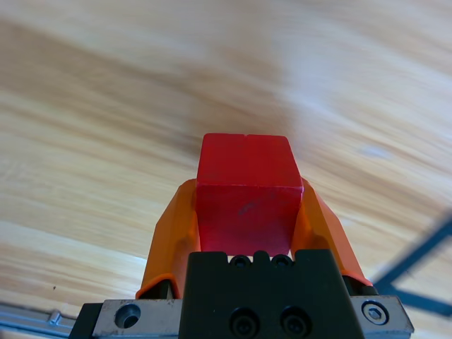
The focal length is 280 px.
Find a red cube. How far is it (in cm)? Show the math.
Pixel: (248, 186)
Edges: (196, 193), (301, 197)
Size in the image = sqrt((301 - 196)^2 + (197 - 193)^2) = 105 px
True size: about 4.0 cm
Distance = focal length * true size / size in the image = 280 * 4.0 / 105 = 10.7 cm
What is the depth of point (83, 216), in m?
0.191
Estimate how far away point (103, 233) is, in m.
0.200
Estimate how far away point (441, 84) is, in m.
0.135
